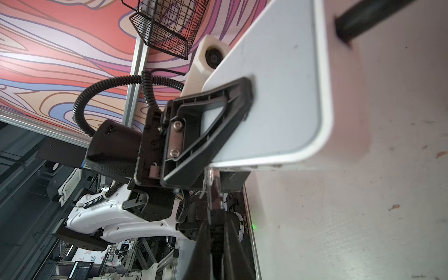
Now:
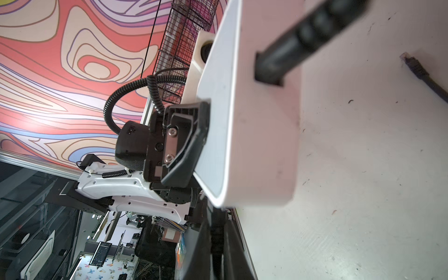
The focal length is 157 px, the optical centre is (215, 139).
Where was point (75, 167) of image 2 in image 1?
[60, 125]
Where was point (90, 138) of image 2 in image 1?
[69, 92]
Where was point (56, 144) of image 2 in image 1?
[28, 95]
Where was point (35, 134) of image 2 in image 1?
[0, 80]
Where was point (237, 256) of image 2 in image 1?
on the gripper
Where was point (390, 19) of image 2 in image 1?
out of view
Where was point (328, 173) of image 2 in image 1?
out of view
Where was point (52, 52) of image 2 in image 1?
out of view
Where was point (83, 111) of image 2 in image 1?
[50, 52]
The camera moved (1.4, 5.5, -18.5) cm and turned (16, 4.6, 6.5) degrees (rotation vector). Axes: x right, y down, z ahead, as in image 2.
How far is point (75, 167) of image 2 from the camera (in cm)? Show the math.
In image 1: (60, 125)
Lens distortion: small
With the camera's turn undone = (60, 125) rotated by (-16, -4.6, -6.5) degrees = (29, 191)
Shift in x = 29 - 75 = -46 px
Pixels from centre = 29 - 215 = -186 px
Depth = (focal length × move right - pixels from centre × move ahead) / shift = (157 × 1.4 - (-186) × (-18.5)) / (-46) = (219.8 - 3441) / (-46) = -3221.2 / (-46) = 70.0 cm
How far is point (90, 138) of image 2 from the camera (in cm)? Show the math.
In image 1: (69, 92)
Lens distortion: small
With the camera's turn undone = (69, 92) rotated by (-16, -4.6, -6.5) degrees = (46, 153)
Shift in x = 46 - 90 = -44 px
Pixels from centre = 46 - 215 = -169 px
Depth = (focal length × move right - pixels from centre × move ahead) / shift = (157 × 1.4 - (-169) × (-18.5)) / (-44) = (219.8 - 3126.5) / (-44) = -2906.7 / (-44) = 66.1 cm
